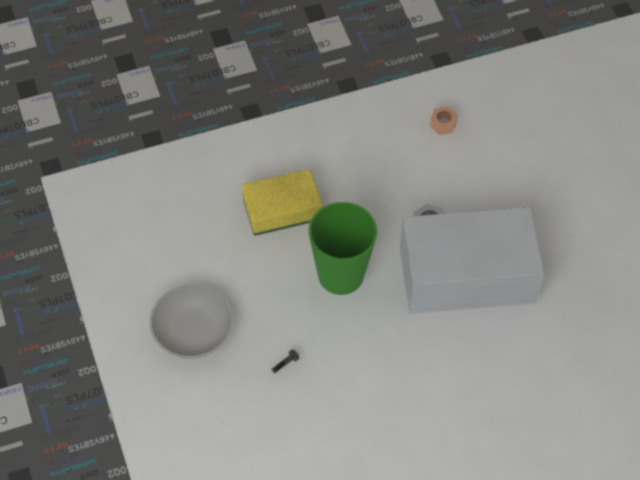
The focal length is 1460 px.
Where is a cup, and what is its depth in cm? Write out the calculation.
Location: (342, 240)
Edge pixels: (342, 202), (342, 294)
Apparent size = 294 − 202 = 92 px
Real size ≈ 11.7 cm
Depth = focal length × real size / apparent size = 1460 × 11.7 / 92 = 185.7 cm
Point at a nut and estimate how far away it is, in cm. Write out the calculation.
Location: (445, 114)
Edge pixels: (439, 134), (448, 106)
Apparent size = √((448 − 439)² + (134 − 106)²) = 29 px
Real size ≈ 4.0 cm
Depth = focal length × real size / apparent size = 1460 × 4.0 / 29 = 201.4 cm
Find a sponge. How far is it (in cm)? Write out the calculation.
Location: (281, 201)
Edge pixels: (246, 210), (318, 193)
Apparent size = √((318 − 246)² + (210 − 193)²) = 74 px
Real size ≈ 9.2 cm
Depth = focal length × real size / apparent size = 1460 × 9.2 / 74 = 181.5 cm
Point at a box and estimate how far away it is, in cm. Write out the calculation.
Location: (470, 260)
Edge pixels: (402, 265), (539, 254)
Apparent size = √((539 − 402)² + (265 − 254)²) = 137 px
Real size ≈ 16.4 cm
Depth = focal length × real size / apparent size = 1460 × 16.4 / 137 = 174.8 cm
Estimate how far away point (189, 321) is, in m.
1.757
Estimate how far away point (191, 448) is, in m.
1.676
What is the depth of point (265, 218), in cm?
179.8
